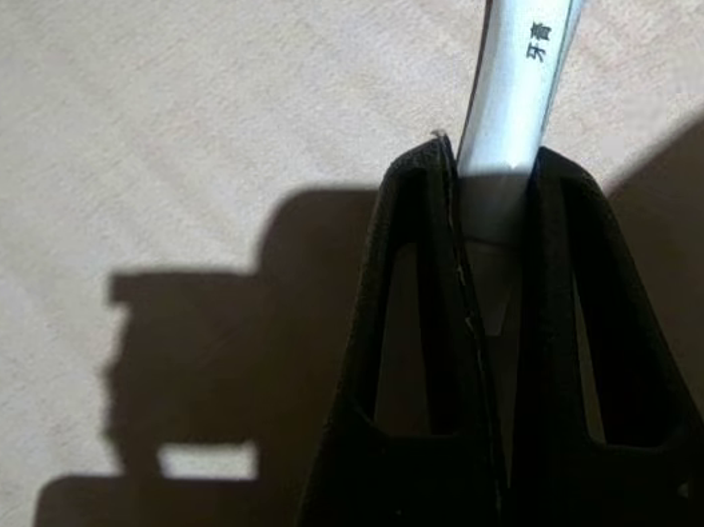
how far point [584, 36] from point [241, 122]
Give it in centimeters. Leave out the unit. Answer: 5.4
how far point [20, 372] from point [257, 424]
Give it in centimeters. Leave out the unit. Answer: 3.4
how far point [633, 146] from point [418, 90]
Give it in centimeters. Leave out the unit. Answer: 3.3
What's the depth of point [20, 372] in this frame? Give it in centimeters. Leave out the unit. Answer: 12.6
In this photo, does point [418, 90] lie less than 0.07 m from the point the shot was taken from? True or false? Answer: False
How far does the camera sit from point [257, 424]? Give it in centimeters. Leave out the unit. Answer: 12.6
